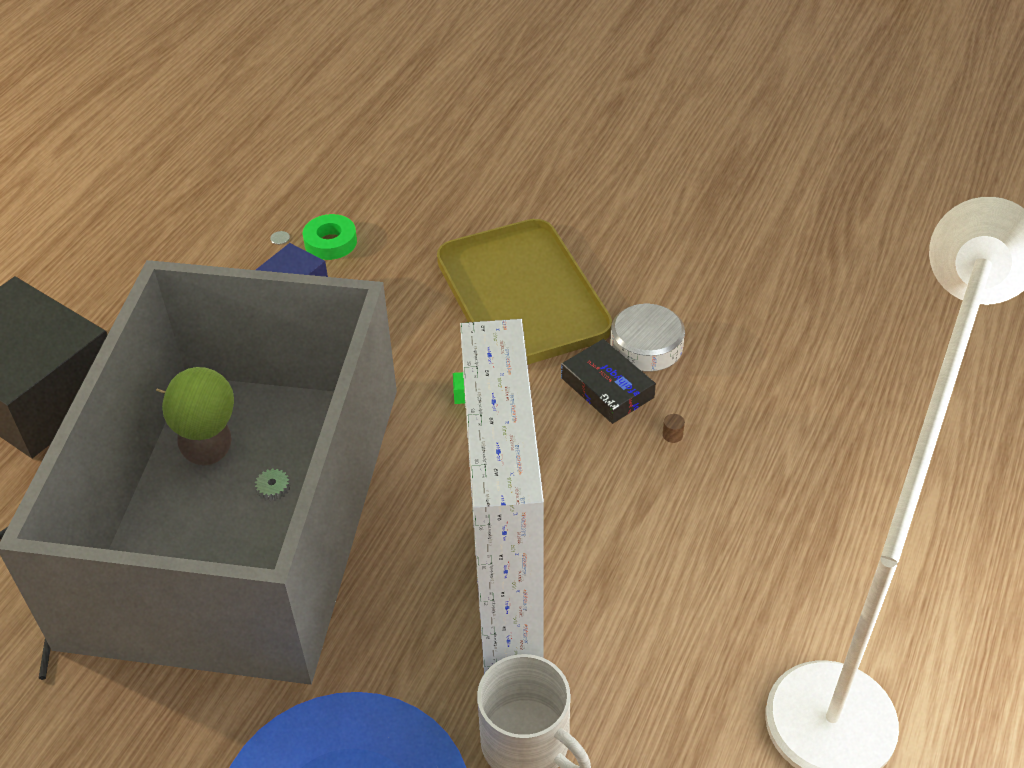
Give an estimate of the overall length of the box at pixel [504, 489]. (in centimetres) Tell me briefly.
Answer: Somewhere around 29.6 cm.
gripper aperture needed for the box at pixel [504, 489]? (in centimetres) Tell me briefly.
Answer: Looks like 5.4 cm.
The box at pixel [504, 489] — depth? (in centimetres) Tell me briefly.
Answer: Looks like 97.9 cm.
